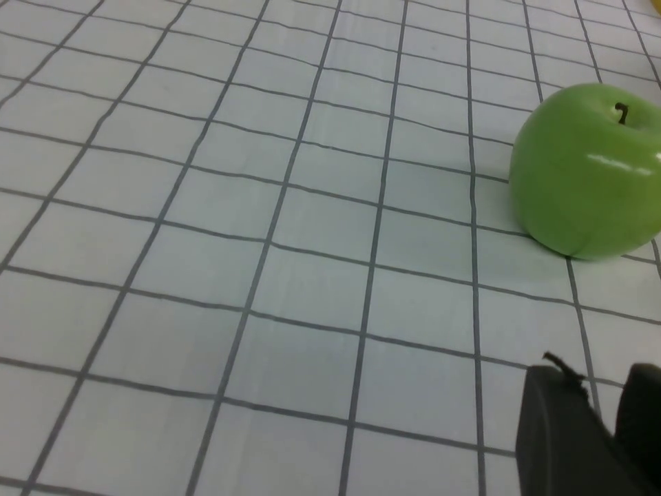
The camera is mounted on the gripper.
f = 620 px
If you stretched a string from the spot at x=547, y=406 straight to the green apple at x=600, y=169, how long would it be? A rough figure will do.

19 cm

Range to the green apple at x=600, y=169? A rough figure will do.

26 cm

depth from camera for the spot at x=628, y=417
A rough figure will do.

11 cm

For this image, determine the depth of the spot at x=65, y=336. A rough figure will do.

23 cm

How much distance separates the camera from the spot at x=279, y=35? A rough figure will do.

40 cm

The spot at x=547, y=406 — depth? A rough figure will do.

10 cm

